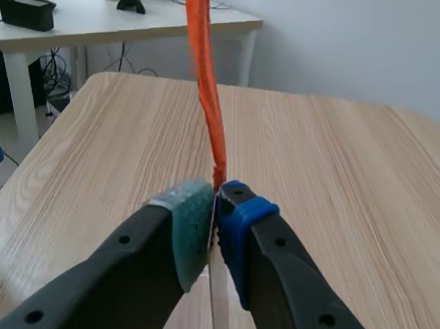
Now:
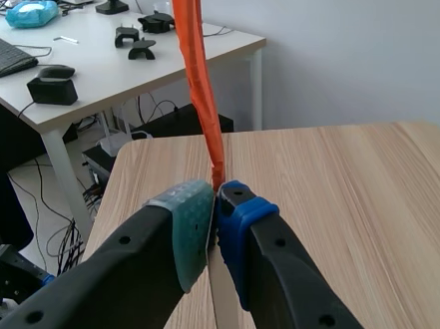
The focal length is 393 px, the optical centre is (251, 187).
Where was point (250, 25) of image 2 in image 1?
[246, 4]
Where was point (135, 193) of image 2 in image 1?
[99, 115]
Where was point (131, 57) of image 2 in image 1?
[120, 7]
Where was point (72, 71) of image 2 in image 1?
[53, 4]
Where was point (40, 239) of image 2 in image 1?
out of view
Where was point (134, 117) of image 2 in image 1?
hidden
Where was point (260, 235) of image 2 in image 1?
on the gripper
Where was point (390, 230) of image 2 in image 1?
[376, 191]
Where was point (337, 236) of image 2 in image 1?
[320, 187]
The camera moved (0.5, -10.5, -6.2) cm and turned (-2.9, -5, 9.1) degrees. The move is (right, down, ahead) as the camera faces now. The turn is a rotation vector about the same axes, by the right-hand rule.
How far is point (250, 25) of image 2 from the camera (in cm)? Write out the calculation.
Match in image 1: (246, 4)
Lens distortion: small
Without the rotation = (246, 4) rotated by (2.9, 5, -9.1) degrees = (249, -20)
Shift in y = -20 − 25 = -45 px
Pixels from centre = -20 − 187 = -207 px
Depth = (focal length × move down − pixels from centre × move ahead) / shift = (393 × (-10.5) − (-207) × (-6.2)) / (-45) = (-4126.5 − 1283.4) / (-45) = -5409.9 / (-45) = 120.2 cm
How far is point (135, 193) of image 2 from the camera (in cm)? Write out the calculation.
Match in image 1: (99, 115)
Lens distortion: small
Without the rotation = (99, 115) rotated by (2.9, 5, -9.1) degrees = (125, 119)
Shift in y = 119 − 193 = -74 px
Pixels from centre = 119 − 187 = -68 px
Depth = (focal length × move down − pixels from centre × move ahead) / shift = (393 × (-10.5) − (-68) × (-6.2)) / (-74) = (-4126.5 − 421.6) / (-74) = -4548.1 / (-74) = 61.5 cm
